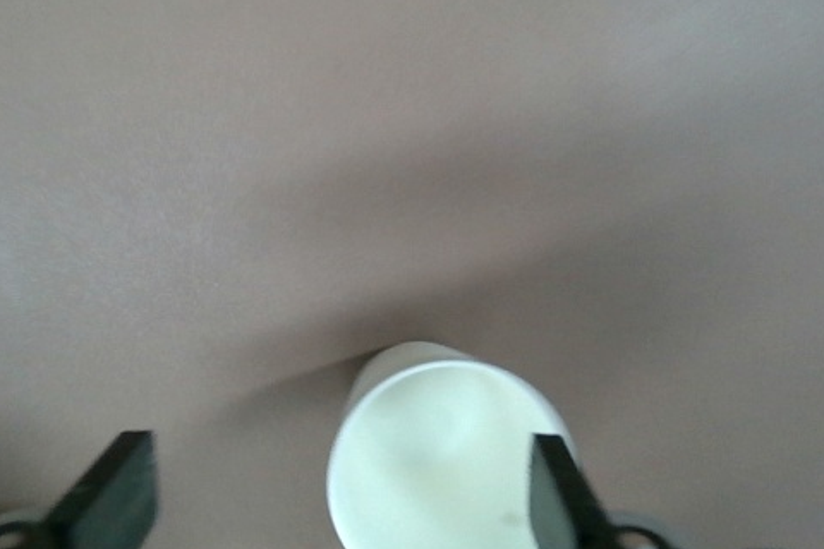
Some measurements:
how much to nudge the hand left or right for the cup
Answer:
right: 3.0 cm
With 30 cm more along my pointing direction, would I still be short of the cup? True or false?
Answer:
false
